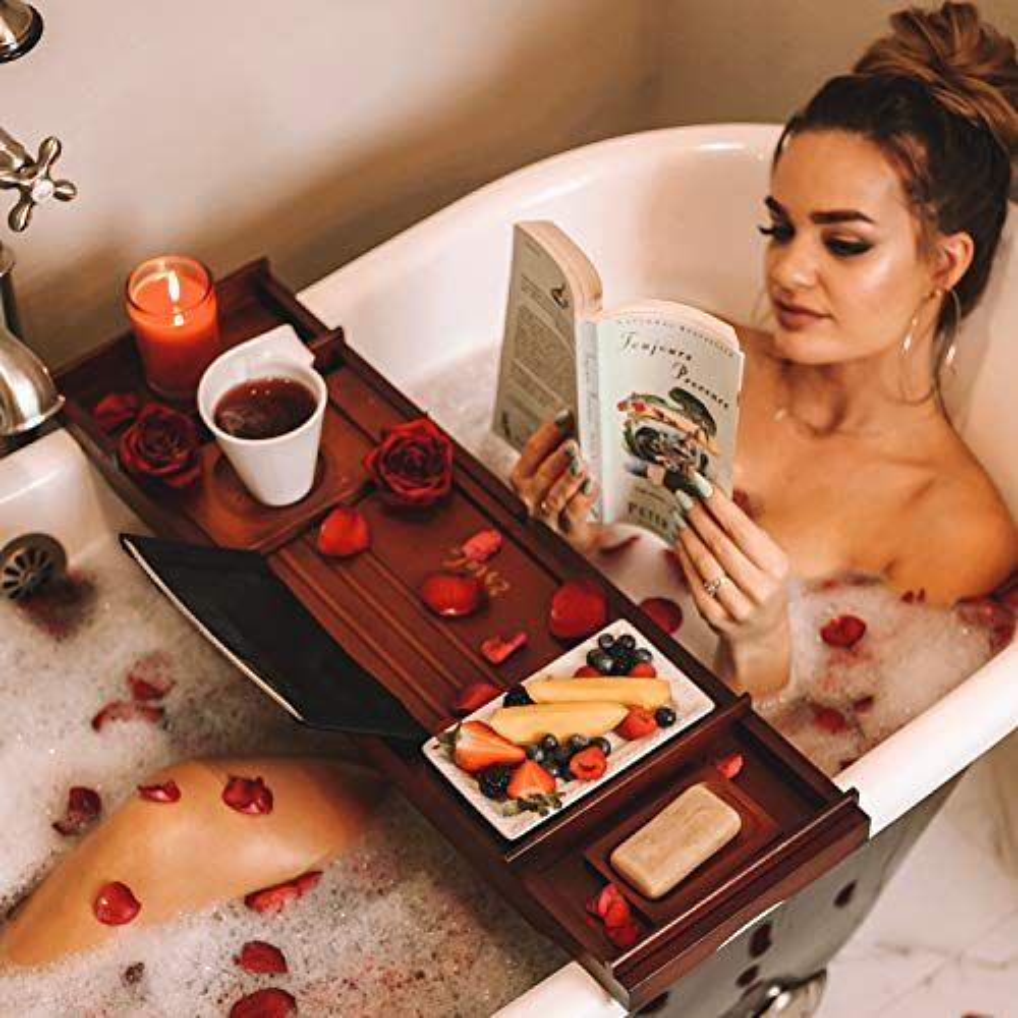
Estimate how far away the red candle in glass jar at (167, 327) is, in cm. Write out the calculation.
Opposite edges: (157, 256), (191, 398)
Physical size ≈ 15.6 cm
Size in pixels = √((191 − 157)² + (398 − 256)²) = 146 px
Focal length ≈ 1750 px
Depth = focal length × physical size ÷ size in pixels = 1750 × 15.6 ÷ 146 = 187.0 cm
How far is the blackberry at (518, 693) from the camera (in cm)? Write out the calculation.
Opposite edges: (503, 701), (533, 701)
Physical size ≈ 2.7 cm
Size in pixels = 533 − 503 = 30 px
Depth = focal length × physical size ÷ size in pixels = 1750 × 2.7 ÷ 30 = 157.5 cm
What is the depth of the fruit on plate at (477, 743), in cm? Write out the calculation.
Opposite edges: (439, 737), (525, 759)
Physical size ≈ 7.7 cm
Size in pixels = √((525 − 439)² + (759 − 737)²) = 89 px
Depth = focal length × physical size ÷ size in pixels = 1750 × 7.7 ÷ 89 = 151.4 cm
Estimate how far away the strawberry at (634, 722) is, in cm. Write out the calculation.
Opposite edges: (615, 729), (657, 729)
Physical size ≈ 3.7 cm
Size in pixels = 657 − 615 = 42 px
Depth = focal length × physical size ÷ size in pixels = 1750 × 3.7 ÷ 42 = 154.2 cm
